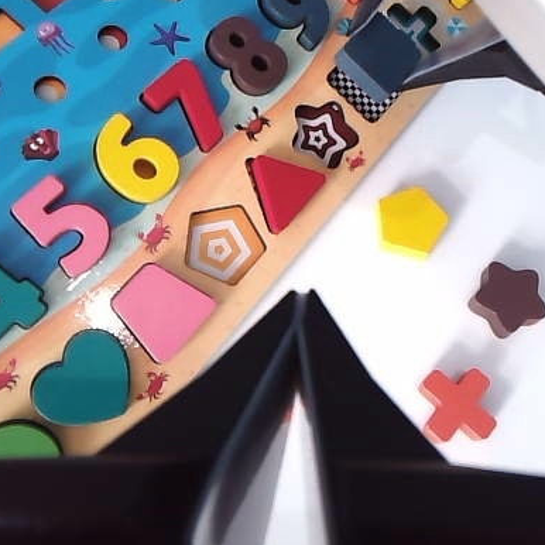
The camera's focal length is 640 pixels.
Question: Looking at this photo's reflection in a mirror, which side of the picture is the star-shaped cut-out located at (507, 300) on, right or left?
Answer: left

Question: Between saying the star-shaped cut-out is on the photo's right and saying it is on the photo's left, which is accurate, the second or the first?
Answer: the first

